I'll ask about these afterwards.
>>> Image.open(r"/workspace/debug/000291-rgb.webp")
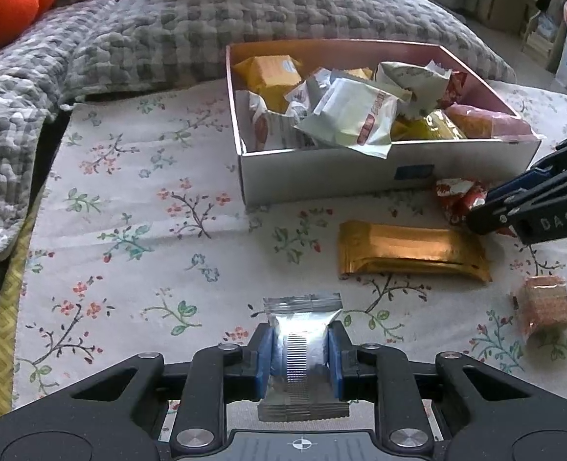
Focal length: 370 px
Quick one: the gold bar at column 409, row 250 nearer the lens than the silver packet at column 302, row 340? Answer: no
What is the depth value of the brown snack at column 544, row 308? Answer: approx. 7.2 inches
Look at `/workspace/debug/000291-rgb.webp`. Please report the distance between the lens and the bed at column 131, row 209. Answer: approx. 9.9 inches
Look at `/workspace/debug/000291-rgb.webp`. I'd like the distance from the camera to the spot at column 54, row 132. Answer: approx. 11.6 inches
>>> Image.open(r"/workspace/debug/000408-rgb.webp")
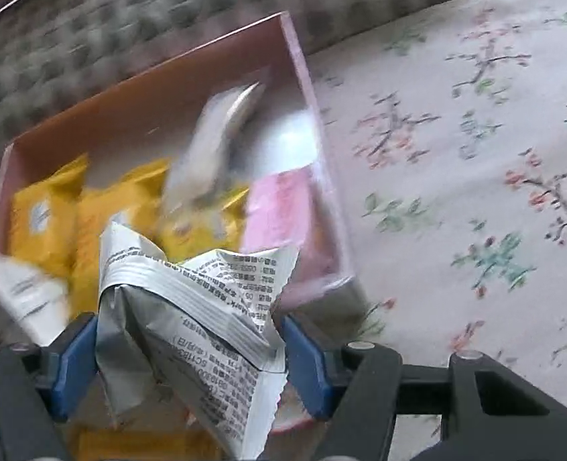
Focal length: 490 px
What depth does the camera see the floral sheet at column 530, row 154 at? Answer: approx. 10.3 inches
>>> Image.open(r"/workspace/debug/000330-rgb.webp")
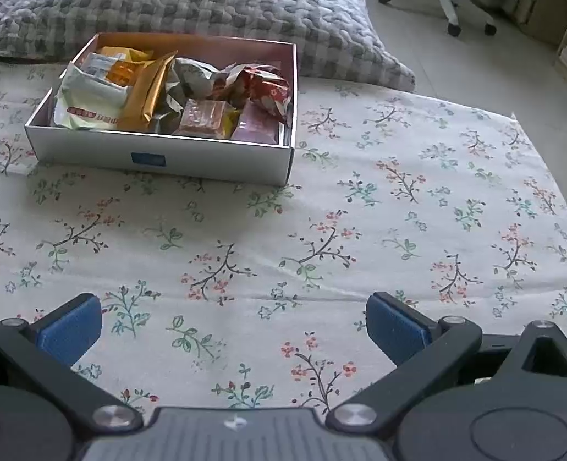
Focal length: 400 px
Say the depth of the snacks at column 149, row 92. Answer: approx. 13.5 inches
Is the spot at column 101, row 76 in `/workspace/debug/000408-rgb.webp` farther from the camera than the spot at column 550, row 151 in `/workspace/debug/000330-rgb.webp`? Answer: no
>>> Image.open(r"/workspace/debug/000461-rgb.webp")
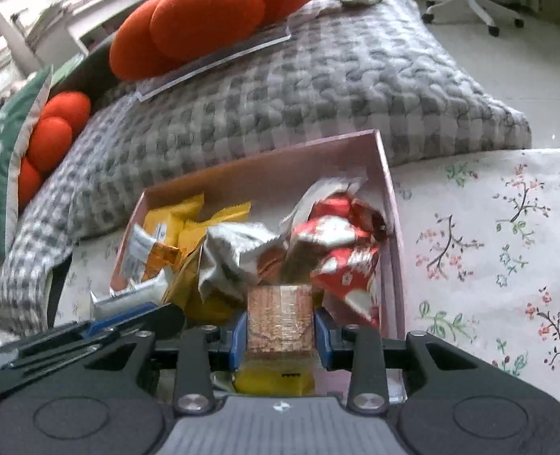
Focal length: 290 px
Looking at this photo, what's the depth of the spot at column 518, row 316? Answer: approx. 5.8 inches
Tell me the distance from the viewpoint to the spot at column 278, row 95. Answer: approx. 10.7 inches
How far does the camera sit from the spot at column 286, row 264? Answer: approx. 6.9 inches
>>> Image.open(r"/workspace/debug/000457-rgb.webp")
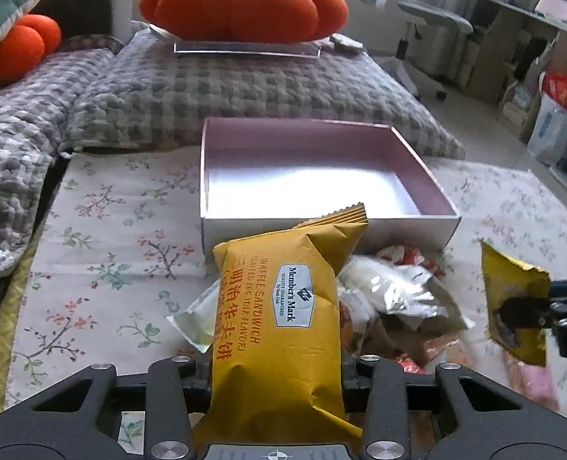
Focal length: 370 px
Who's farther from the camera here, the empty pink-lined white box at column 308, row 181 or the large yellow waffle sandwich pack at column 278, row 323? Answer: the empty pink-lined white box
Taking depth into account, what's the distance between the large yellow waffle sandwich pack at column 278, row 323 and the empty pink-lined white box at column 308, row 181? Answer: approx. 13.5 inches
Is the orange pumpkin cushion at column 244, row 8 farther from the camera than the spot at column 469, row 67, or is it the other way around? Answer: the spot at column 469, row 67
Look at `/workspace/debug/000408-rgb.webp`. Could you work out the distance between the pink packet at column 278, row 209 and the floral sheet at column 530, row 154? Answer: approx. 5.9 inches
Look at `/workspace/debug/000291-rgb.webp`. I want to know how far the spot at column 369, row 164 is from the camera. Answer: approx. 9.6 inches
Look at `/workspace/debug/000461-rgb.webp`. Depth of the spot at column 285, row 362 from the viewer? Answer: approx. 5.1 inches
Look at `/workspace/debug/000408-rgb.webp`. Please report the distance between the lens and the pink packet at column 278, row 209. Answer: approx. 9.8 inches
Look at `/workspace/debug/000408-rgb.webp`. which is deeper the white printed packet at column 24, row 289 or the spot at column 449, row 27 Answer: the spot at column 449, row 27
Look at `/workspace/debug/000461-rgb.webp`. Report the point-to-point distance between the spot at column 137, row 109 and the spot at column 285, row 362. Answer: approx. 17.1 inches
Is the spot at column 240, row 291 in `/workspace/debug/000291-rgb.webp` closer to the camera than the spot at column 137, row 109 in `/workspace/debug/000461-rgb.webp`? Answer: yes
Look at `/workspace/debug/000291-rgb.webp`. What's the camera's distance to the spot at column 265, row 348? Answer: approx. 4.4 inches
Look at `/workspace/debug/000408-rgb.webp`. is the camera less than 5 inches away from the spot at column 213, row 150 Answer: no
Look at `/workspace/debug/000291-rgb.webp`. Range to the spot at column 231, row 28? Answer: approx. 14.0 inches
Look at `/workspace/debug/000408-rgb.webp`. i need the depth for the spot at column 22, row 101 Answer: approx. 14.7 inches
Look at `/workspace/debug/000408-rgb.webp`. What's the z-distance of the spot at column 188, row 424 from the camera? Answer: approx. 10.3 inches
